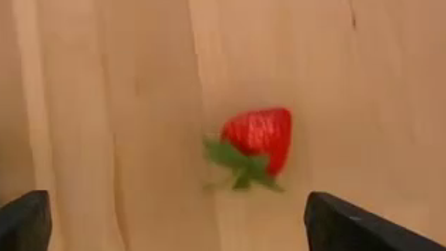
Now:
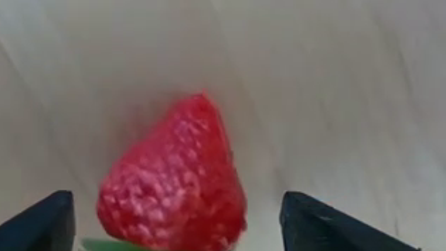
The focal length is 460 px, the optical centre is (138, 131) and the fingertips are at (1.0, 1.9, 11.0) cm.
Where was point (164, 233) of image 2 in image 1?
[258, 145]
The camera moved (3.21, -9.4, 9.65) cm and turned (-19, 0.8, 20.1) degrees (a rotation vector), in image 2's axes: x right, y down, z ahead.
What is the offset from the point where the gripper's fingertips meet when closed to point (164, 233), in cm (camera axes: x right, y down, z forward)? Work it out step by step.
Same point in image 1: (258, 145)
Lens distortion: small
Without the rotation = (258, 145) rotated by (19, -0.8, -20.1) degrees = (228, -53)
Shift in y = -53 − 233 = -286 px
Pixels from centre = -53 − 131 = -184 px
Depth = (focal length × move down − pixels from centre × move ahead) / shift = (460 × (-9.4) − (-184) × 9.65) / (-286) = (-4324 − (-1775.6)) / (-286) = -2548.4 / (-286) = 8.9 cm
Right of the camera = (x − centre x) × depth / focal length = (164 − 138) × 8.9 / 460 = 0.5 cm
Down from the camera = (y − centre y) × depth / focal length = (233 − 131) × 8.9 / 460 = 2.0 cm
Offset = (right, down, depth) − fingertips = (0.5, 2.0, 8.9) − (1.0, 1.9, 11.0) = (-0.5, 0.1, -2.1) cm
Between the fingers? yes
